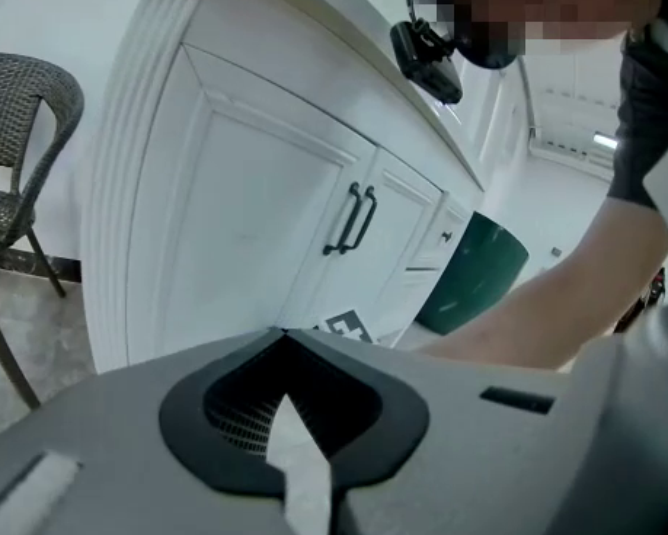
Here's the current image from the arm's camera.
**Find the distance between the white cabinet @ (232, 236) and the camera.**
Around 241 mm.

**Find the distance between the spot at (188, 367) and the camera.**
Around 69 mm.

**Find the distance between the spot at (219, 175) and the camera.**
Around 190 mm.

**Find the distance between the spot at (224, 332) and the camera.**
Around 323 mm.

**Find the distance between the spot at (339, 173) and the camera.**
Around 290 mm.

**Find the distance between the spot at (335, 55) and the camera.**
Around 186 mm.

